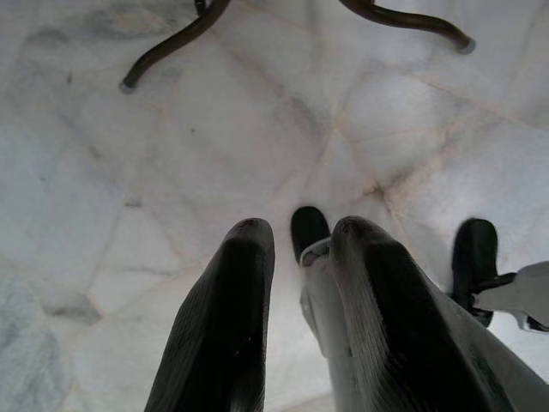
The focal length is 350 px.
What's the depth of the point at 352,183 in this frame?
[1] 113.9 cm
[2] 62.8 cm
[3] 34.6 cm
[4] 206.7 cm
[2]
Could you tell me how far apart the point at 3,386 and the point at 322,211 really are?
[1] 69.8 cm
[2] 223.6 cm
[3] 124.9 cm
[1]
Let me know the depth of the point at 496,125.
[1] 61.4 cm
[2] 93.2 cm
[1]
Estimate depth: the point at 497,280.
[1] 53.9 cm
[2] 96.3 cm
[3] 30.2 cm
[1]
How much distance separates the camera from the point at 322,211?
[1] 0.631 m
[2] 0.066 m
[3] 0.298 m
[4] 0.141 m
[1]
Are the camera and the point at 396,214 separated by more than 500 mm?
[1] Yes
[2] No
[1]
